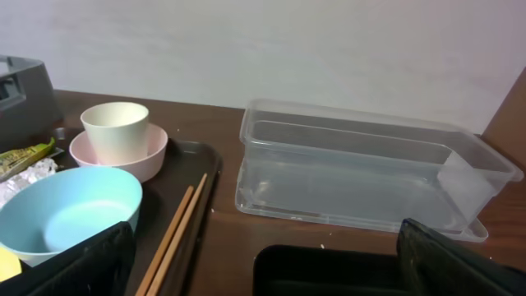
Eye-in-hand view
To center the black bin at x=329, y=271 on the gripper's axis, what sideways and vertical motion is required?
right by 7 centimetres, down by 15 centimetres
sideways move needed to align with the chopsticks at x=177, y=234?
left by 9 centimetres
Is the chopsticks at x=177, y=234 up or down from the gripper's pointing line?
down
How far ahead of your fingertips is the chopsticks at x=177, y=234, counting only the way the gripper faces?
15 centimetres
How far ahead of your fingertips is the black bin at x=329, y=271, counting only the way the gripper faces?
11 centimetres
